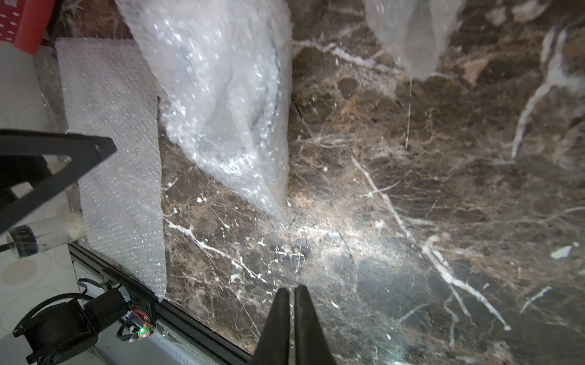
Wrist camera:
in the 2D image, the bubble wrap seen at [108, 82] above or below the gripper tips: above
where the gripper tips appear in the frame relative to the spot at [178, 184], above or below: below
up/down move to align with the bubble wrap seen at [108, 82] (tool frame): up 7.4 centimetres
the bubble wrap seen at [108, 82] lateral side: left
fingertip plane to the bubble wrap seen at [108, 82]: 30.3 centimetres
